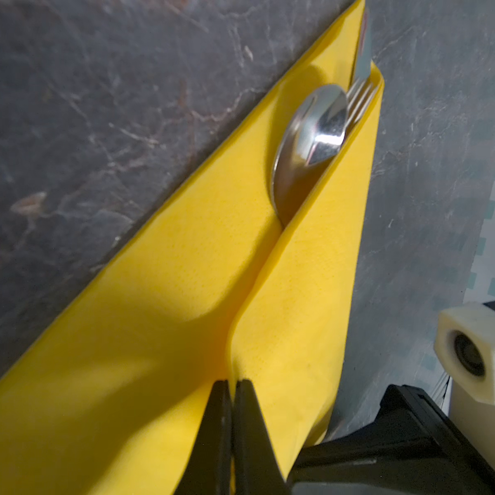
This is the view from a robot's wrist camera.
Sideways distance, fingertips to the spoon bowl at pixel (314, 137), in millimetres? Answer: right 30 mm
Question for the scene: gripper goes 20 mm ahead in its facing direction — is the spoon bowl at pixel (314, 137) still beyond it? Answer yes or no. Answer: yes
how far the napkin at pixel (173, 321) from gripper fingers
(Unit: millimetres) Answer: 34 mm
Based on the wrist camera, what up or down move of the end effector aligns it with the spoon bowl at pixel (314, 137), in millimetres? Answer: up 74 mm
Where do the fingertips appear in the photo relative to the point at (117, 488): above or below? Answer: above
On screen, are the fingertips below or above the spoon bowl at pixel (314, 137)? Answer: below
